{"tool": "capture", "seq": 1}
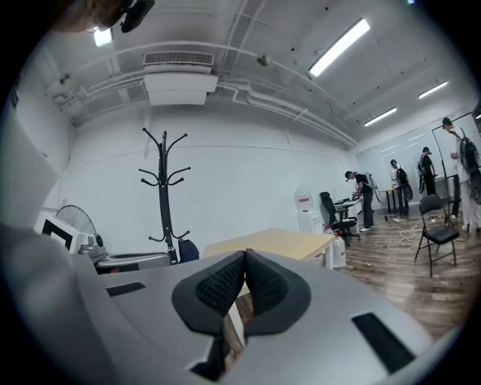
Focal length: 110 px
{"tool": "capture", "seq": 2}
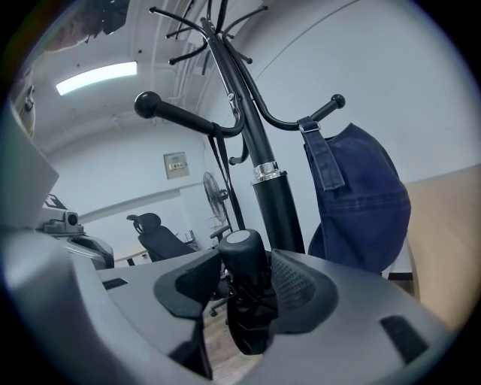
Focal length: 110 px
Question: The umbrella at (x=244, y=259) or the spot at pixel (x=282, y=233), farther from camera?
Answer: The spot at pixel (x=282, y=233), by depth.

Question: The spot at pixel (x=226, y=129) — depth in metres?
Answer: 0.11 m from the camera.

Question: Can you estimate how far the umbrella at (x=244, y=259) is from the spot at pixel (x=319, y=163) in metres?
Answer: About 0.12 m apart.

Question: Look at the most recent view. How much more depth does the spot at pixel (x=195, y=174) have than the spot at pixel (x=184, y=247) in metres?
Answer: 1.64 m.

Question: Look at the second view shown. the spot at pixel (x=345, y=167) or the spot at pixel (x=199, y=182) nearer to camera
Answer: The closer one is the spot at pixel (x=345, y=167).

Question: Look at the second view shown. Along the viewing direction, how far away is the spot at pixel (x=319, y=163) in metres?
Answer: Close to 0.10 m.

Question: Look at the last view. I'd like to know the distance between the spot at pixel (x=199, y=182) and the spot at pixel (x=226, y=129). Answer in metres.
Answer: It comes to 2.55 m.

